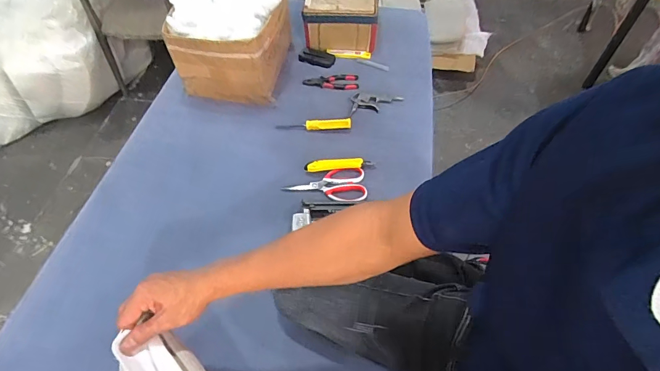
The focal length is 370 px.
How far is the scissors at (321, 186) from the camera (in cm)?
85.6
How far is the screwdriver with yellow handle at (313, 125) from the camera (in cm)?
96.5
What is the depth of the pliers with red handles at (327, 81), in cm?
107.5
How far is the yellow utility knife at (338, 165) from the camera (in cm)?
89.0
